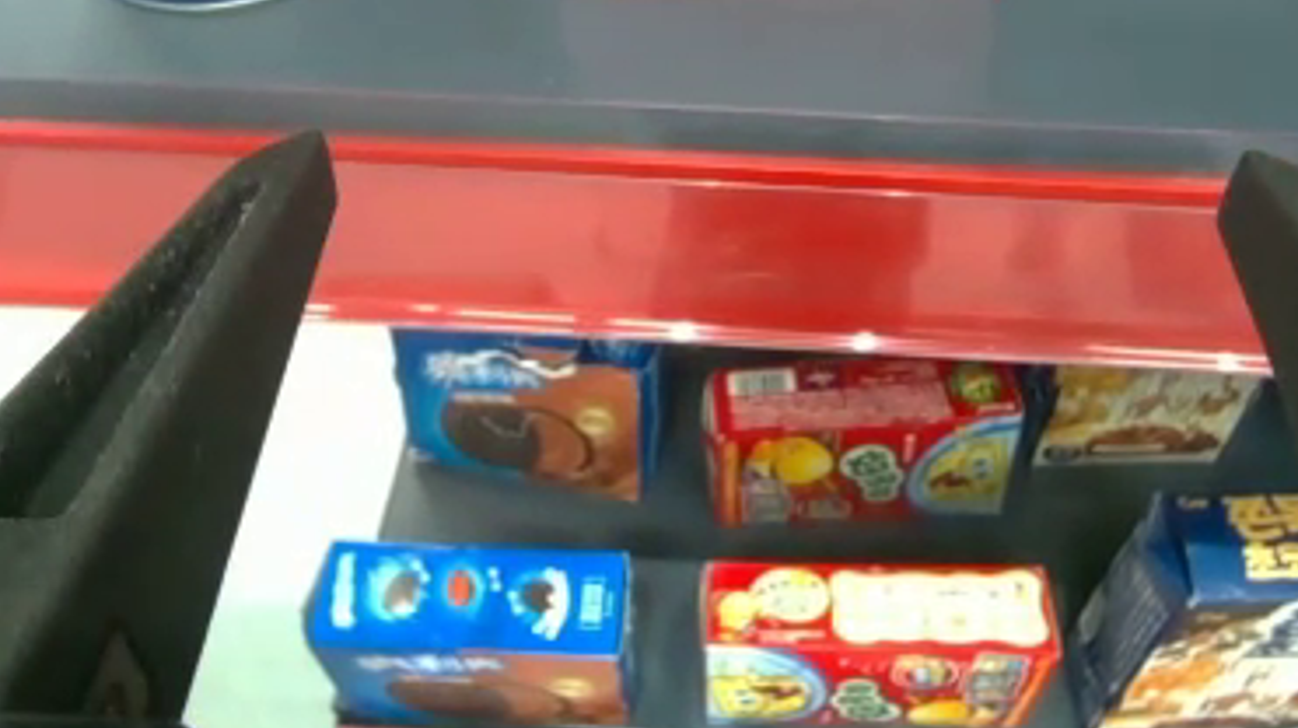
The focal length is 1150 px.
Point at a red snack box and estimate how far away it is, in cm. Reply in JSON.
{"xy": [837, 642], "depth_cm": 47.6}
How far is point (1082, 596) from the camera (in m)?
0.548
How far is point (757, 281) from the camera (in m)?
0.233
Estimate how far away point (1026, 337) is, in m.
0.234
